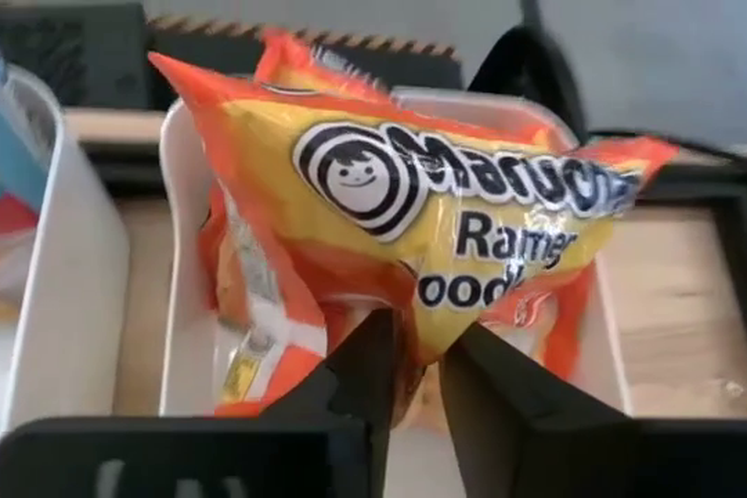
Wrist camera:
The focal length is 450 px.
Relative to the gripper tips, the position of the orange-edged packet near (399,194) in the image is higher.
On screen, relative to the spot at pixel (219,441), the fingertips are higher.
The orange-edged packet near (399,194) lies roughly 44 mm from the fingertips.
